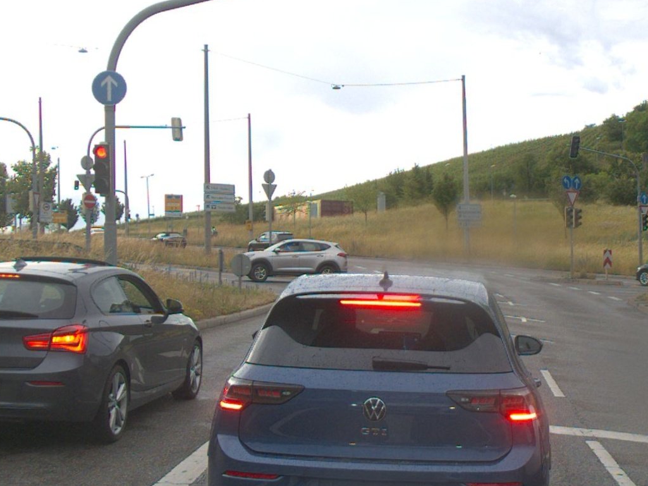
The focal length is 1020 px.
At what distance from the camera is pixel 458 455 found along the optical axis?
465 cm

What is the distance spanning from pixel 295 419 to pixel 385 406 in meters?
0.43

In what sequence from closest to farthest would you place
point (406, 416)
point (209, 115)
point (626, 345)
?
point (406, 416), point (626, 345), point (209, 115)

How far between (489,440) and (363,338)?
753 millimetres

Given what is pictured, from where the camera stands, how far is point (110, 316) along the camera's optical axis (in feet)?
28.5

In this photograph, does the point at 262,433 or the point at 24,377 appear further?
the point at 24,377

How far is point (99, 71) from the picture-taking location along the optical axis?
59.5 feet

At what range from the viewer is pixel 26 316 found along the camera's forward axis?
8178 millimetres

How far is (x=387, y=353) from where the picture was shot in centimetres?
478

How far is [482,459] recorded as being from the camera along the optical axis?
4.63 metres

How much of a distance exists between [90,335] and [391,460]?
4.28m

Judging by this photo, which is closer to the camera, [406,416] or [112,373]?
[406,416]

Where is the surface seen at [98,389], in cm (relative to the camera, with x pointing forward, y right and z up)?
(819, -178, -111)

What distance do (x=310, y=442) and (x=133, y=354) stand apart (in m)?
4.61

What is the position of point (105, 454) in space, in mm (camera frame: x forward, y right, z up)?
(8066, -1693, -1574)

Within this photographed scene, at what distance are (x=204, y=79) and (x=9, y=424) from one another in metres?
52.0

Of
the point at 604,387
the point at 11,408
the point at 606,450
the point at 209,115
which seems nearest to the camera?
the point at 11,408

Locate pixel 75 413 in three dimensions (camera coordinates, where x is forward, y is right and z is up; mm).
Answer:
(8071, -1928, -1264)

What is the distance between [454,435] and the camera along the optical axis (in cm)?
465

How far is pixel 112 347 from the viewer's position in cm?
845

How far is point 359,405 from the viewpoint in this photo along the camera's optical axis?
4.67 meters

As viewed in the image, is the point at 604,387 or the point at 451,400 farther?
the point at 604,387

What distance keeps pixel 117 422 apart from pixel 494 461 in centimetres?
439
